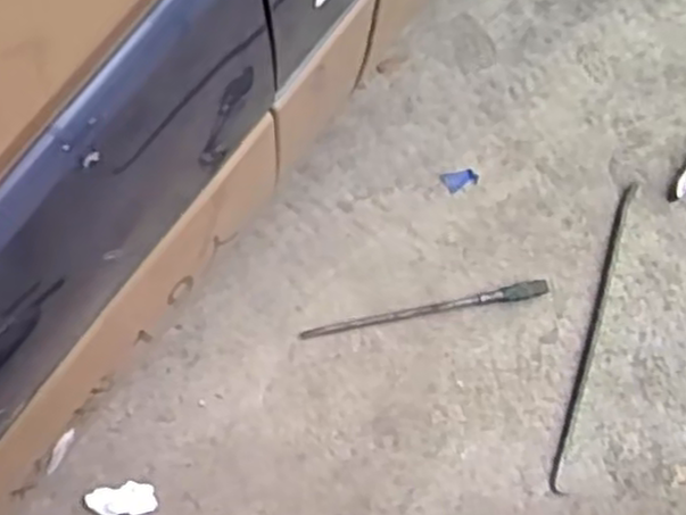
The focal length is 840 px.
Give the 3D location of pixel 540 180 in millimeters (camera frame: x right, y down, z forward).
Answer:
(361, -138, 1545)

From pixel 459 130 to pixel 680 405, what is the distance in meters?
0.630

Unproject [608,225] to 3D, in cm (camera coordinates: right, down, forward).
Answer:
(47.8, -5.4, 152.3)

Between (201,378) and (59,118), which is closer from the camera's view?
(59,118)

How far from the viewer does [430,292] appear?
148.9 cm

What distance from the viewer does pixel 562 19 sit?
159.3 centimetres

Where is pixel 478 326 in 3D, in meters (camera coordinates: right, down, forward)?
(0.239, 0.126, 1.478)

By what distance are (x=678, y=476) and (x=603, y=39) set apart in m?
0.801

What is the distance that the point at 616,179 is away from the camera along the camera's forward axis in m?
1.545

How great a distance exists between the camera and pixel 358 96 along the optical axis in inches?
61.87

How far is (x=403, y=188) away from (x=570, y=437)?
0.533 m

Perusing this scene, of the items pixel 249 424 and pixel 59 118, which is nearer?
pixel 59 118

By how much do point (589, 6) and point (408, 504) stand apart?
3.209 ft

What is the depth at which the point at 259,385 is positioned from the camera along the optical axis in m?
1.440

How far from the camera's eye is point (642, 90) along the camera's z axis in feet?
5.077

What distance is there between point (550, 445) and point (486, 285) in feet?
0.983

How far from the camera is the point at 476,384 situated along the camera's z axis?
4.779ft

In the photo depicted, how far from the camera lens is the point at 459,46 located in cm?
160.0

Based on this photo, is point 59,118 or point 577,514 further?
point 577,514

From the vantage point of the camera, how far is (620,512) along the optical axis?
1.433 metres

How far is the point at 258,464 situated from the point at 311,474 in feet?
0.302
